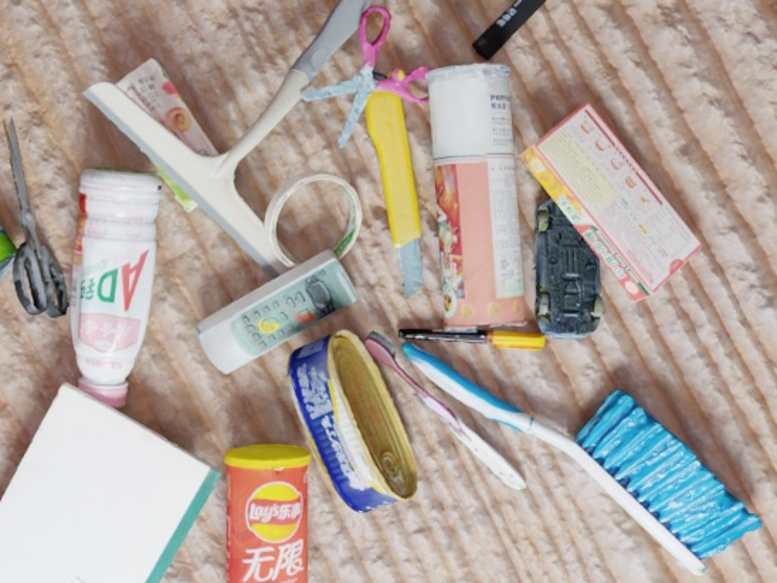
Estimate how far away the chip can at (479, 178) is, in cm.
107.6
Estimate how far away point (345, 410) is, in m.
1.040
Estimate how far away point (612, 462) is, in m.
1.050
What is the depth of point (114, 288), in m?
1.047
